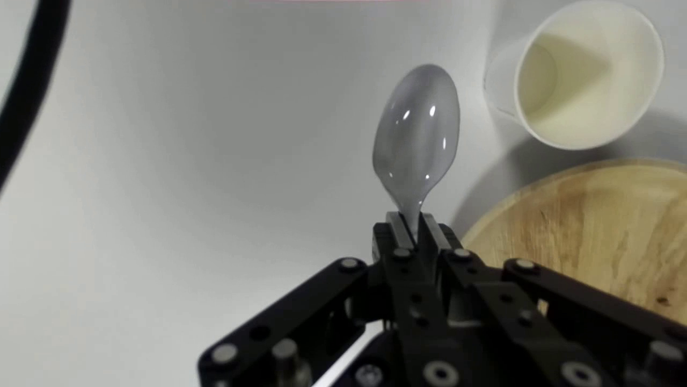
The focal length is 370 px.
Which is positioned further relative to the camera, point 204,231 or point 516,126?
point 204,231

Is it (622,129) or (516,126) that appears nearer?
(622,129)

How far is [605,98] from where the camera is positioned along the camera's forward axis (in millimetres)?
225

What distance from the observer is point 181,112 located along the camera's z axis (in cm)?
29.7

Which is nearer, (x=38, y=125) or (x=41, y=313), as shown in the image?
(x=38, y=125)

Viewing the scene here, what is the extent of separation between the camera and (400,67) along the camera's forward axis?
281mm

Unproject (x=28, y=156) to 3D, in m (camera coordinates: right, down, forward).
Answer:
(-0.263, -0.031, 0.312)

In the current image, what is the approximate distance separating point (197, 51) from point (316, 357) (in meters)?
0.260

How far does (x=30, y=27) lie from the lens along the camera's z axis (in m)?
0.283

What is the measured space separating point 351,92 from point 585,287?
0.713ft

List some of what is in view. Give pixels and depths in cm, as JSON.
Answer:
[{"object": "plate", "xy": [607, 226], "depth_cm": 30.9}, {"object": "white paper cup", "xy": [596, 80], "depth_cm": 23.5}]

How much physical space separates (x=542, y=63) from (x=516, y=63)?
0.098 metres

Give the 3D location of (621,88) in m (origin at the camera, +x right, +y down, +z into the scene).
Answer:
(0.165, -0.061, 0.214)

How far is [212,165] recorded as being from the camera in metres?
0.309

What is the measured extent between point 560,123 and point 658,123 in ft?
0.357

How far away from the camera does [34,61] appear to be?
0.289m

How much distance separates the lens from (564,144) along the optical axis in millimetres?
208

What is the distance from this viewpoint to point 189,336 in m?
0.361
